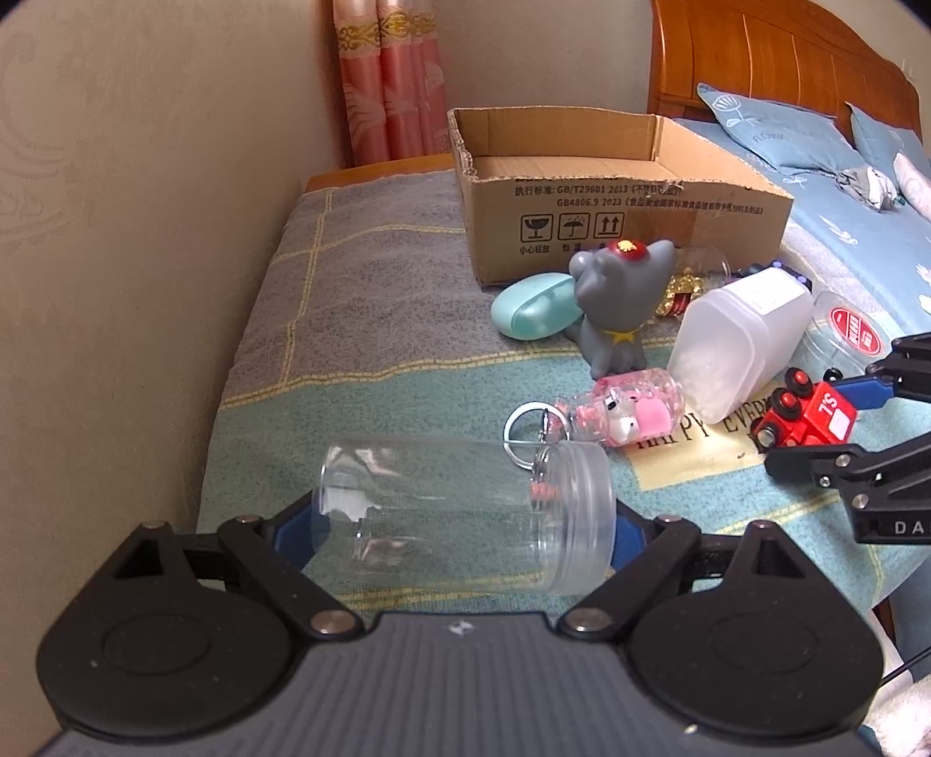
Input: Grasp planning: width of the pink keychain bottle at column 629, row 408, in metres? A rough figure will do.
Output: 0.03
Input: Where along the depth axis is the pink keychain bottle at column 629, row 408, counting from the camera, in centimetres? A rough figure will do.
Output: 18
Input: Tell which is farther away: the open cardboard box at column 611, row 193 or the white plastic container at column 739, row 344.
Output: open cardboard box
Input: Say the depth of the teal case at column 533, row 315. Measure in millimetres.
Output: 233
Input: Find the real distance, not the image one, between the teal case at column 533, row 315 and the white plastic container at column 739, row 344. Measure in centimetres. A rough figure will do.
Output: 11
